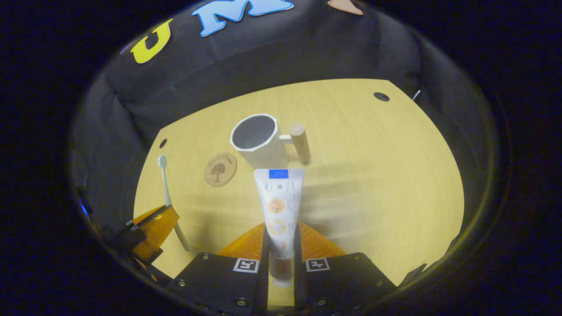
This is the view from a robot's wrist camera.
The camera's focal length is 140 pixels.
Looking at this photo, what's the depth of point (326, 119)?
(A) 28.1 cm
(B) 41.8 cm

A

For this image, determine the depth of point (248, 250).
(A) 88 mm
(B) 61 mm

A

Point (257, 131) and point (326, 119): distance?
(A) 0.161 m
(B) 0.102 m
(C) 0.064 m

A

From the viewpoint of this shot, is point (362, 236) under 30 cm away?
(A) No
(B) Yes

B

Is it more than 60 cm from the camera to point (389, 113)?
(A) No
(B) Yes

A

